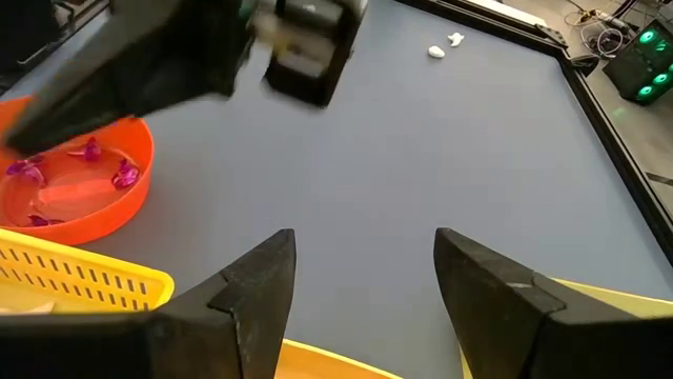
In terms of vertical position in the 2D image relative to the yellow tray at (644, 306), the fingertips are further up.
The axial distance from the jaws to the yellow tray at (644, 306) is 0.129 m.
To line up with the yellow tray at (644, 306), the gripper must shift right.
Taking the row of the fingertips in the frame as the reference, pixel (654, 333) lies below it.
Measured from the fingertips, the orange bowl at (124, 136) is 0.255 m away.
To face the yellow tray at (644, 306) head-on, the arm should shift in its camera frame down.
